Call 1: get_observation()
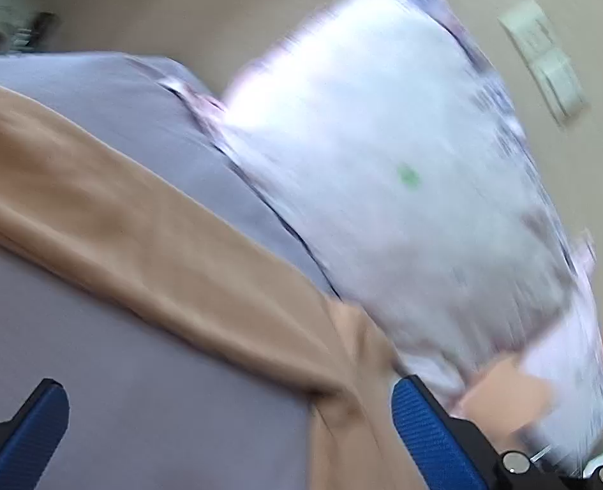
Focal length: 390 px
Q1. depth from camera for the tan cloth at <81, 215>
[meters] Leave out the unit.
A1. 0.184

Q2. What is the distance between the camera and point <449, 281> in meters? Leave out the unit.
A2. 0.433

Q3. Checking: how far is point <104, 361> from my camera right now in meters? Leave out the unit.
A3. 0.153

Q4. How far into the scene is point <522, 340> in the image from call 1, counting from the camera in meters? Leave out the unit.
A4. 0.531

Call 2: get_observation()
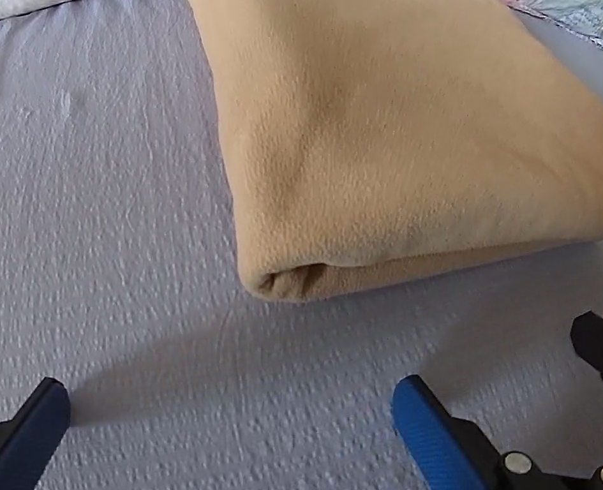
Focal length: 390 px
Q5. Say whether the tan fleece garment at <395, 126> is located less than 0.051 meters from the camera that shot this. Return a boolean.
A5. False

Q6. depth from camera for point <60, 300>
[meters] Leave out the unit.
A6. 0.111

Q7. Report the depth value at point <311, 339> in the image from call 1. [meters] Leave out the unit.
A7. 0.304

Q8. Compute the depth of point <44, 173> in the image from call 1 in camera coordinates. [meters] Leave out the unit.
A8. 0.173

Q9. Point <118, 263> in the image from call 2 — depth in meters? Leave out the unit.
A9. 0.123

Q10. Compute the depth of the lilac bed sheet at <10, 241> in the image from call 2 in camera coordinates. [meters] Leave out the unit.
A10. 0.119

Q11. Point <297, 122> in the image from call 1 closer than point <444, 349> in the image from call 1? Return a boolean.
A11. True

